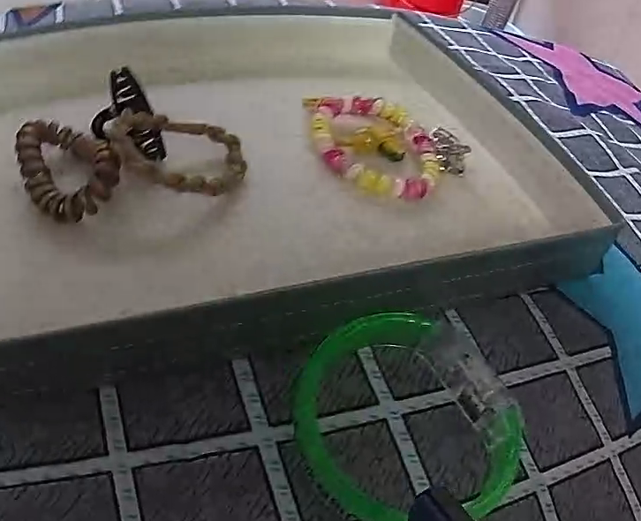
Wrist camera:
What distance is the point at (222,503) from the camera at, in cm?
13.7 centimeters
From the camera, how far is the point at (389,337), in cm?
18.5 centimeters
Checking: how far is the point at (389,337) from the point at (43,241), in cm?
13.0 centimeters
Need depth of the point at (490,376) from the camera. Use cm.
17.1 centimeters
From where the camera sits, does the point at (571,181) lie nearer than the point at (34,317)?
No
